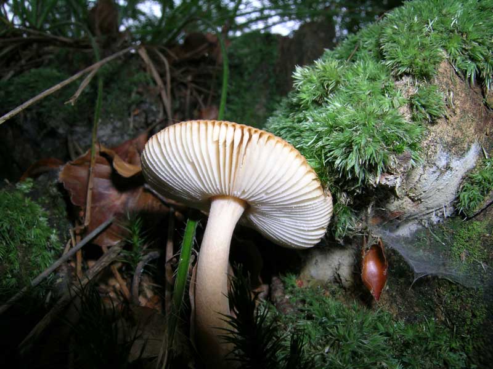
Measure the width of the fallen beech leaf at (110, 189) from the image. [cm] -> About 3.9 centimeters, judging by the image.
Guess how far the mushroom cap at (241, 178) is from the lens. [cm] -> Estimated at 10.4 centimeters.
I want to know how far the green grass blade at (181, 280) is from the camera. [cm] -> Roughly 10.8 centimeters.
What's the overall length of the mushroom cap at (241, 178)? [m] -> Best guess, 0.054 meters.
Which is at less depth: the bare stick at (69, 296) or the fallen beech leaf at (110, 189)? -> Going with the bare stick.
